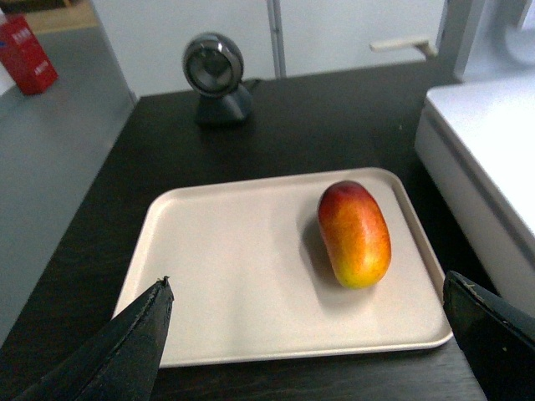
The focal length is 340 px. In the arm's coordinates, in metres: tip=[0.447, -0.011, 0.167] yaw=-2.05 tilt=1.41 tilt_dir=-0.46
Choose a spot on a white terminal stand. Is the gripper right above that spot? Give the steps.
White terminal stand: pixel (466, 171)
Where the gripper would land: below the picture
Gap right in the picture ≈ 0.153 m
Gap up in the picture ≈ 0.184 m
Picture right, in the arm's axes = (cos(yaw), sin(yaw)) = (cos(-2.05), sin(-2.05)) = (-0.461, -0.887)
Picture up, in the arm's axes = (-sin(yaw), cos(yaw)) = (0.887, -0.461)
Move = gap right × picture right + gap up × picture up = 0.153 × (-0.461, -0.887) + 0.184 × (0.887, -0.461) = (0.093, -0.221) m
Goal = tip + move = (0.447, -0.011) + (0.093, -0.221) = (0.540, -0.232) m
Length of the move = √(0.093² + (-0.221)²) = 0.240 m
Lined up (within 0.02 m)? 0.240 ≥ 0.02, so no
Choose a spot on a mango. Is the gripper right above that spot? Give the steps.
Mango: pixel (354, 229)
Where the gripper would land: below the picture
Gap right in the picture ≈ 0.048 m
Gap up in the picture ≈ 0.150 m
Picture right, in the arm's axes = (cos(yaw), sin(yaw)) = (cos(-2.05), sin(-2.05)) = (-0.461, -0.887)
Picture up, in the arm's axes = (-sin(yaw), cos(yaw)) = (0.887, -0.461)
Move = gap right × picture right + gap up × picture up = 0.048 × (-0.461, -0.887) + 0.150 × (0.887, -0.461) = (0.111, -0.112) m
Goal = tip + move = (0.447, -0.011) + (0.111, -0.112) = (0.558, -0.123) m
Length of the move = √(0.111² + (-0.112)²) = 0.158 m
Lined up (within 0.02 m)? 0.158 ≥ 0.02, so no
